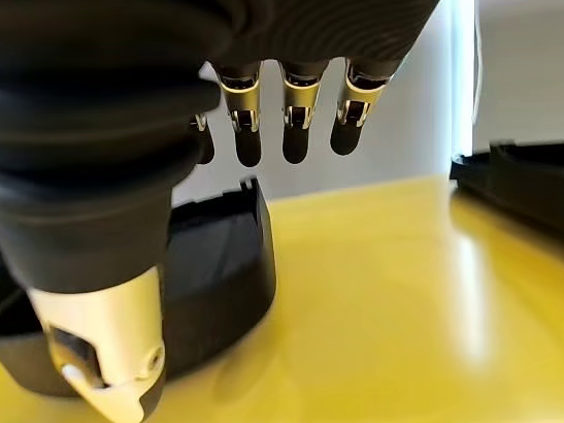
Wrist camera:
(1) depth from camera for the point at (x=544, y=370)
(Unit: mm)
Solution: 137 mm
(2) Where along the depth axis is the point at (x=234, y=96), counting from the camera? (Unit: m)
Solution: 0.153 m
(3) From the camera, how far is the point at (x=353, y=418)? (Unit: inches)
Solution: 5.2 in
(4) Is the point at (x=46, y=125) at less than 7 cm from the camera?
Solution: yes
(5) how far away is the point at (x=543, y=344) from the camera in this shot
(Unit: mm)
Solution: 151 mm
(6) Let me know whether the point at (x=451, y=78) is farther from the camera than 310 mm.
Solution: yes
